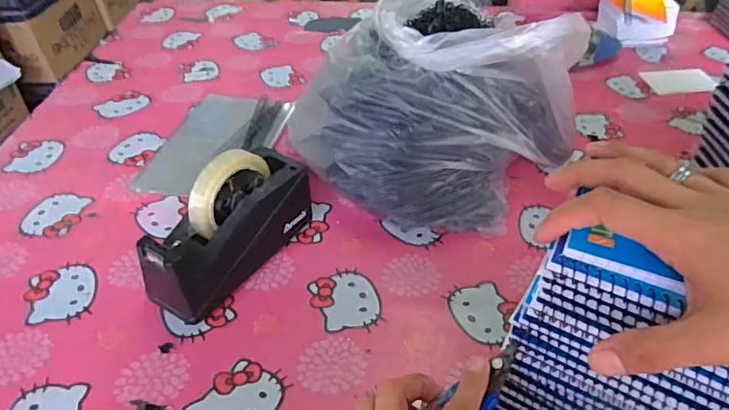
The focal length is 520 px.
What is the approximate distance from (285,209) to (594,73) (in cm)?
70.3

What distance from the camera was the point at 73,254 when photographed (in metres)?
0.67

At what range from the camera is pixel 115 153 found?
82.8 cm

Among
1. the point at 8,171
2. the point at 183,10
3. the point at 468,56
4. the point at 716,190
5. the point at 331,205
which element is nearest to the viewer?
the point at 716,190

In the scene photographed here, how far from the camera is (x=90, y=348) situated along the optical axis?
562 millimetres

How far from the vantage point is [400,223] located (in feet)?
2.15

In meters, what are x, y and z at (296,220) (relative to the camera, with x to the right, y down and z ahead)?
(-0.084, 0.019, 0.661)

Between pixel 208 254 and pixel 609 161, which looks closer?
pixel 609 161

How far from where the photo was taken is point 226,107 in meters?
0.91

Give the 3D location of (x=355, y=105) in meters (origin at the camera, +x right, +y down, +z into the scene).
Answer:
(-0.011, -0.120, 0.633)

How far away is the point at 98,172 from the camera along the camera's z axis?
2.615ft

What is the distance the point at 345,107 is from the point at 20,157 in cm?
53.3

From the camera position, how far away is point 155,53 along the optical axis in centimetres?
108.8

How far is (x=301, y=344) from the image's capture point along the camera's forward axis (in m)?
0.56

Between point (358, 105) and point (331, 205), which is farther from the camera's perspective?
point (331, 205)

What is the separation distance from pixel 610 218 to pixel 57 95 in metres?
1.00

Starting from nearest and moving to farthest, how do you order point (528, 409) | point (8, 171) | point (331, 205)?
point (528, 409) < point (331, 205) < point (8, 171)

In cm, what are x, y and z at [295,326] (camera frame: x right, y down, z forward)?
(-7.4, 13.2, 57.6)

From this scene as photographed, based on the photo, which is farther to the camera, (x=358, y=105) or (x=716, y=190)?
(x=358, y=105)

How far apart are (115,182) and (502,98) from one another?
560 millimetres

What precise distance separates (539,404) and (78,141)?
2.606 ft

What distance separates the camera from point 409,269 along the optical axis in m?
0.63

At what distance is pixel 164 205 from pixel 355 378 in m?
0.38
